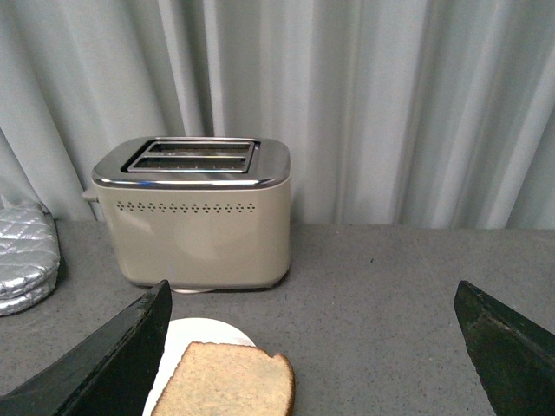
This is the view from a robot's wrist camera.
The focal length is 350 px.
What depth would a depth sensor at the camera report for the surface at 354,311? Answer: 18.4 inches
How far away does the surface at 318,190 sit from the point where this was shot? Answer: 25.4 inches
Looking at this photo, what's the depth of the surface at 188,322? Answer: 17.0 inches
